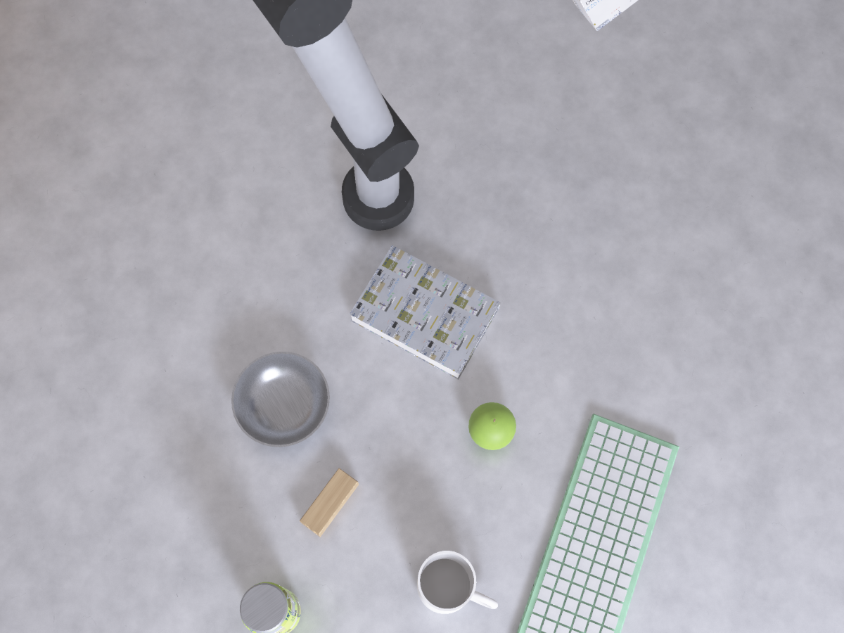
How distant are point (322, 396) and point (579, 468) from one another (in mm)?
379

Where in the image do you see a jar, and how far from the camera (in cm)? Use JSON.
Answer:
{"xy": [269, 609], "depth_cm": 121.9}

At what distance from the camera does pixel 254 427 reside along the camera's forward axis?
1.42 m

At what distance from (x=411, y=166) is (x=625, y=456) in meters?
0.56

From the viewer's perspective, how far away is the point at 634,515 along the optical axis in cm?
139.1

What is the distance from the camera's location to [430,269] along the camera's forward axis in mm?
1490

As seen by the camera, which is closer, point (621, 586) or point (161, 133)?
point (621, 586)

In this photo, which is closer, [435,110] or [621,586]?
[621,586]

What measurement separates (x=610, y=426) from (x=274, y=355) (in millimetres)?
492

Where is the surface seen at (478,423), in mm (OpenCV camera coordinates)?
(79, 149, 1390)

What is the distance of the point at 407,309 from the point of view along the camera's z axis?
4.819 feet

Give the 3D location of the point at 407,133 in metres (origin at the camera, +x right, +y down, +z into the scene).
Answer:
(-0.019, -0.246, 1.341)

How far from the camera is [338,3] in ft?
3.20

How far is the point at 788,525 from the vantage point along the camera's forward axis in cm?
140.7

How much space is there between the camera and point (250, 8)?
5.465 ft

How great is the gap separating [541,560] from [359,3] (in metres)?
0.95

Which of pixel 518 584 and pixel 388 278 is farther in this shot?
pixel 388 278

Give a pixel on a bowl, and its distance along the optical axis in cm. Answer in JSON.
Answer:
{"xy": [280, 399], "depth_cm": 145.0}

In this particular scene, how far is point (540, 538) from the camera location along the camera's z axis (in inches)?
54.98
